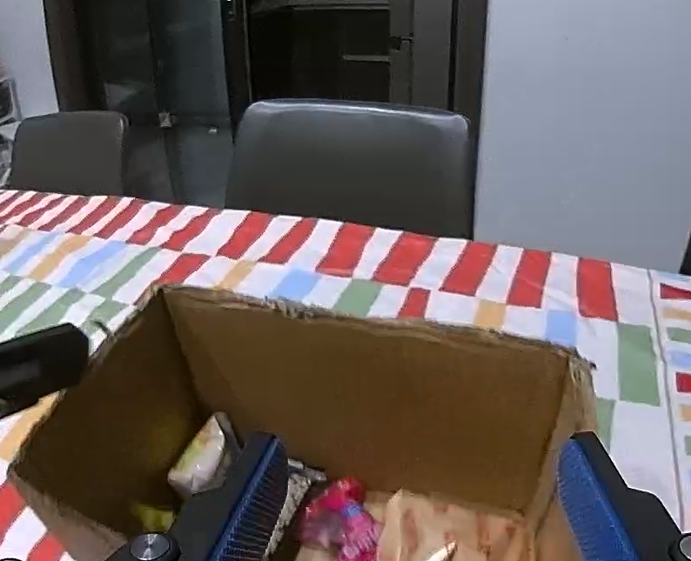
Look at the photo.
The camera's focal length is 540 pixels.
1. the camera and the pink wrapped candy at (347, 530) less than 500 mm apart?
yep
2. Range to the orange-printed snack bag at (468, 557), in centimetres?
21.1 cm
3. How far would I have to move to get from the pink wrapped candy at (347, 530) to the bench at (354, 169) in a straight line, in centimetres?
54.4 cm
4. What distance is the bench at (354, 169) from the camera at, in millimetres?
739 mm
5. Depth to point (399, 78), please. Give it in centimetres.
154.8 cm
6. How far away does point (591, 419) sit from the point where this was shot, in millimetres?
198 mm
